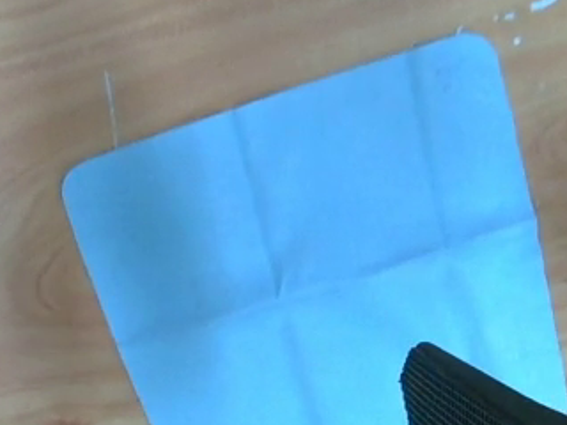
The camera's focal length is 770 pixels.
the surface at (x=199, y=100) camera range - 0.23 metres
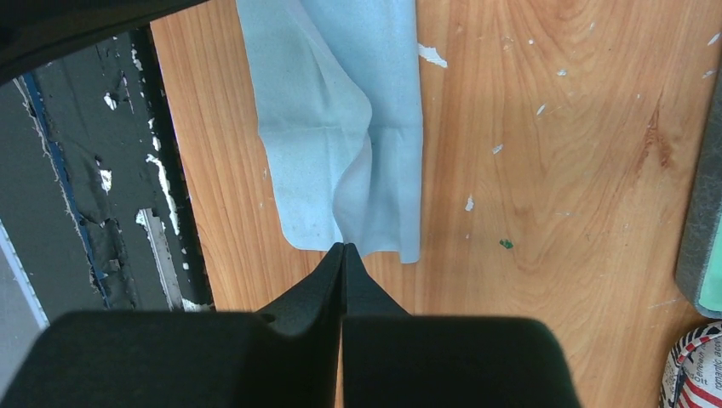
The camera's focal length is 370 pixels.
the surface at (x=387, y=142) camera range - 0.15 metres
